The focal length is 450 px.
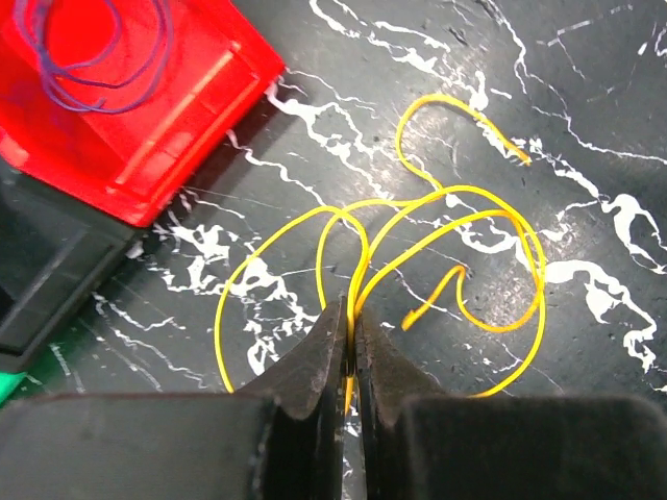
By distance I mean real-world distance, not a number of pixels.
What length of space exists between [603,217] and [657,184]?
0.031 metres

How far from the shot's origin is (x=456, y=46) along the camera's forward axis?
244mm

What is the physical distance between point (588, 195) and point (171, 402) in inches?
10.00

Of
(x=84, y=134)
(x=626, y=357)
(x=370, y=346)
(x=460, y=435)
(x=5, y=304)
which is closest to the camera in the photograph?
(x=460, y=435)

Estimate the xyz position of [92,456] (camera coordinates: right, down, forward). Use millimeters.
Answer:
(-17, 14, 31)

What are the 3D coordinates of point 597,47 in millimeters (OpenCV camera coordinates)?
(140, -107, 229)

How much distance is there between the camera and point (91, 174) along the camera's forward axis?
237mm

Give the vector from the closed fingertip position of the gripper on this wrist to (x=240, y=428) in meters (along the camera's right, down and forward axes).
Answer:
(-0.013, -0.006, -0.116)

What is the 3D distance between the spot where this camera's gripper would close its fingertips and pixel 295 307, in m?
0.127

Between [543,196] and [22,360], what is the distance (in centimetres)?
31.3

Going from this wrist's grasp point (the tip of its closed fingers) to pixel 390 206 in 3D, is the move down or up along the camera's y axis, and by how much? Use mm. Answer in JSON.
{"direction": "up", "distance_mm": 44}

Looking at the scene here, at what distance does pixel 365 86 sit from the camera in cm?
25.5

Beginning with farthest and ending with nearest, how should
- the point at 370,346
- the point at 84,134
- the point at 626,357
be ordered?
the point at 84,134, the point at 626,357, the point at 370,346

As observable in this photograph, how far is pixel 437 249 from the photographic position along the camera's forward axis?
0.830ft

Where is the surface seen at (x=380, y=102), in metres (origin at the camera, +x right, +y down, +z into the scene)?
(0.027, -0.083, 0.254)

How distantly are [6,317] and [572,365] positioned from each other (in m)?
0.316

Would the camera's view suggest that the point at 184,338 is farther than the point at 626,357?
Yes

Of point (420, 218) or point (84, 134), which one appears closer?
point (420, 218)

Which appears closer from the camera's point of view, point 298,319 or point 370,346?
point 370,346

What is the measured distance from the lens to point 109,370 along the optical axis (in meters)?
0.300

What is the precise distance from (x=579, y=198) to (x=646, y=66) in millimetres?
76

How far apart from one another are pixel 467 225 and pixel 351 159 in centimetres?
7.5

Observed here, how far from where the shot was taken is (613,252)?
0.234 meters

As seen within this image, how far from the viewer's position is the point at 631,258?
232 mm

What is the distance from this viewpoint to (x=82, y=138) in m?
0.270

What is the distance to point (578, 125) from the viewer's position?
0.767ft

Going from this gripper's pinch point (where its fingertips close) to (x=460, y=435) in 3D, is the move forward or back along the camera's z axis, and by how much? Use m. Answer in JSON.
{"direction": "back", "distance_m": 0.118}
